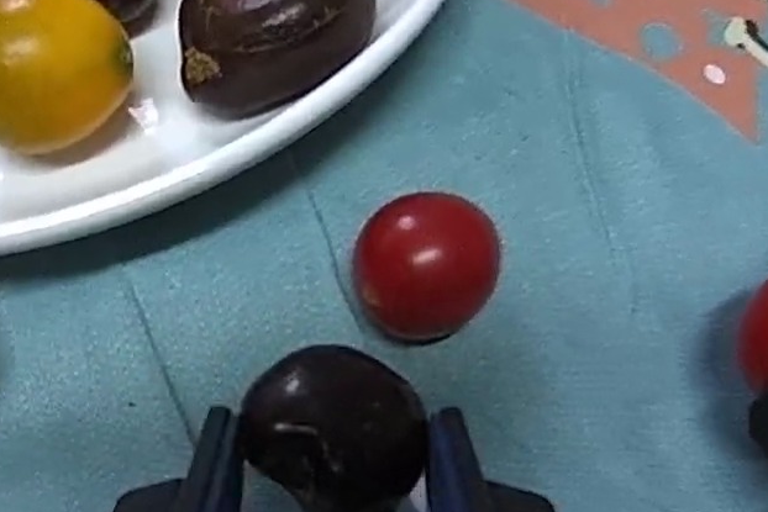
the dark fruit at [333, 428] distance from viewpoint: 4.6 inches
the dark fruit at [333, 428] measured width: 1.2 inches
